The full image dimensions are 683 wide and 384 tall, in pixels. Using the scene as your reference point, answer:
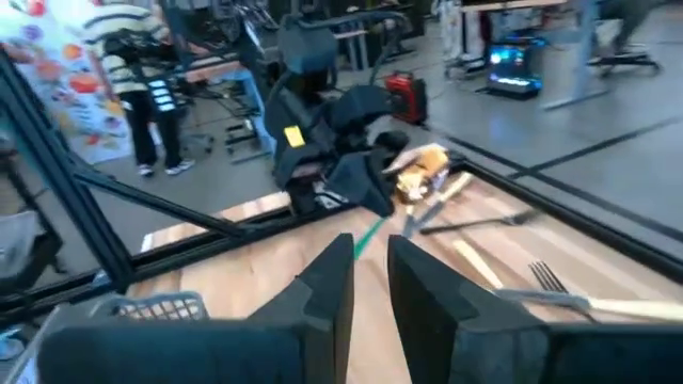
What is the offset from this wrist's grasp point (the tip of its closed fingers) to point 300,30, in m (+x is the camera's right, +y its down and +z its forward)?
(-0.052, -0.185, 0.251)

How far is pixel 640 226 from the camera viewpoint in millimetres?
1494

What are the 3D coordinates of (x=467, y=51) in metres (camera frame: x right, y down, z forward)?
(1.561, -1.687, 4.198)

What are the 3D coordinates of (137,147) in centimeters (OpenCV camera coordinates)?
(-182.7, -38.3, 310.7)

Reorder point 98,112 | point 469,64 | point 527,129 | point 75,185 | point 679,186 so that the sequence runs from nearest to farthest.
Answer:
point 75,185 < point 679,186 < point 527,129 < point 98,112 < point 469,64

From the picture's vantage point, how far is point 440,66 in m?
4.587

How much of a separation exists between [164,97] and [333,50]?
187.5 centimetres

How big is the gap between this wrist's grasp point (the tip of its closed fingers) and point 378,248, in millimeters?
484

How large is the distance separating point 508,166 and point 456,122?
0.940 metres

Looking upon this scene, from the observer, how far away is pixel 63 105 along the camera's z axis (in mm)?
3502

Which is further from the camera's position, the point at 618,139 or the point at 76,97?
the point at 76,97

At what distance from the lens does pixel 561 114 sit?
2.674m

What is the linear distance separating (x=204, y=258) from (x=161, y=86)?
1619 millimetres

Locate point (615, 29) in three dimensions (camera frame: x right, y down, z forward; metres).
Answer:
(2.480, -1.447, 3.089)

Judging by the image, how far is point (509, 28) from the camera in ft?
10.573

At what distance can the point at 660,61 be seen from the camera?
3.298m

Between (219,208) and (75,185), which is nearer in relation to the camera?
(75,185)

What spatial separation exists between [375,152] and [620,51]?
398.4 centimetres

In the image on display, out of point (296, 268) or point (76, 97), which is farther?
point (76, 97)

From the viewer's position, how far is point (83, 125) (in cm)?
361.8

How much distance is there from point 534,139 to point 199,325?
9.043ft

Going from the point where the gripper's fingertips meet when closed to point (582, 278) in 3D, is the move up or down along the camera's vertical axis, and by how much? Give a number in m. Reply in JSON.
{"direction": "down", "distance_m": 0.096}

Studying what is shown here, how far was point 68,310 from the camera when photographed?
11.47 inches

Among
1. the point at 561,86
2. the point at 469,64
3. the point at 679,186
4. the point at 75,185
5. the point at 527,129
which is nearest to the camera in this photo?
the point at 75,185

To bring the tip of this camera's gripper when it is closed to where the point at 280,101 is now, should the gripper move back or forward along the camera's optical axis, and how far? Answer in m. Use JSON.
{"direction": "forward", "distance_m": 0.320}

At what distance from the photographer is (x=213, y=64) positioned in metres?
1.913

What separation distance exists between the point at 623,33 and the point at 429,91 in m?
1.780
